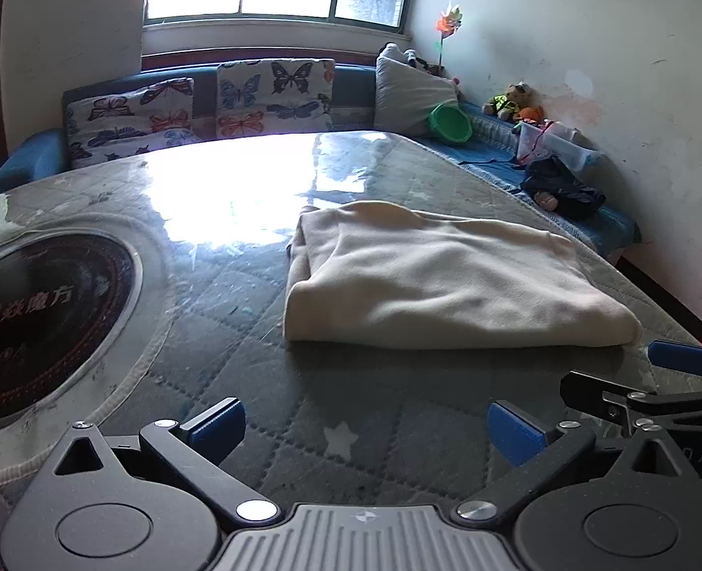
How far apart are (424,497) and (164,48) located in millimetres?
2599

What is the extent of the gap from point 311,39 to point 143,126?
1.52m

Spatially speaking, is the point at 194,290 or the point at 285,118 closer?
the point at 194,290

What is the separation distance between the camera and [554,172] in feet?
4.79

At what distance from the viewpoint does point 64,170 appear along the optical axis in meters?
1.15

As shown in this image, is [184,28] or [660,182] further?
[184,28]

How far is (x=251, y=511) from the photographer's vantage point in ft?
0.19

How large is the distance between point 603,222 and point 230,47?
2.37 meters

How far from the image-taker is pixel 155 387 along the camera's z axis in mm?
187

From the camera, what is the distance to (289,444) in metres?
0.17

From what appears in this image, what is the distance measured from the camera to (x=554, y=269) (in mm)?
303

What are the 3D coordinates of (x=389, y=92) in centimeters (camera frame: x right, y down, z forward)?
(20.6, -108.6, 191.5)

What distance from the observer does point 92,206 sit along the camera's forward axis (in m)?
0.35

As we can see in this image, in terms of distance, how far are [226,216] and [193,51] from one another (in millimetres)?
2058

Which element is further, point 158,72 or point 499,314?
point 158,72

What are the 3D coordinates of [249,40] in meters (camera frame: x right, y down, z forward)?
(-0.686, -1.639, 2.068)

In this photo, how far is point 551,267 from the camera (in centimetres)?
30.4
